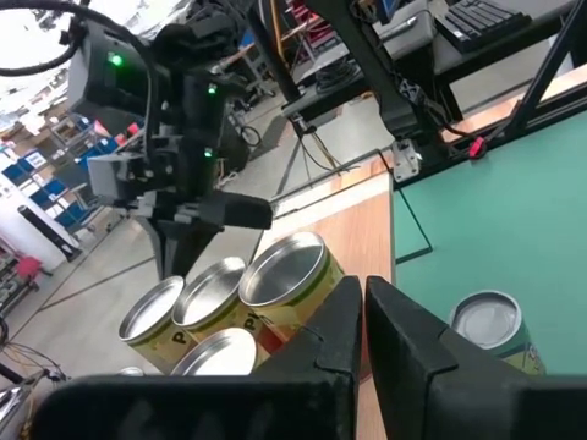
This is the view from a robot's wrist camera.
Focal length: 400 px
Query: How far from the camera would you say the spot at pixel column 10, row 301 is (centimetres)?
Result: 523 centimetres.
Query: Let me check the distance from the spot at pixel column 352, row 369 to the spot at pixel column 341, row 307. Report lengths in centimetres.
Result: 2 centimetres.
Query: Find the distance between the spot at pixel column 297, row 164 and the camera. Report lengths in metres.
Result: 3.70 metres.
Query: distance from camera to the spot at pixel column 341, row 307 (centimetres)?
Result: 8 centimetres.
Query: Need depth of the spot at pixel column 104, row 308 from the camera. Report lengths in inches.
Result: 144 inches.
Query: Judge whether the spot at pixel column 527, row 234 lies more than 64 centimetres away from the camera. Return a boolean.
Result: False
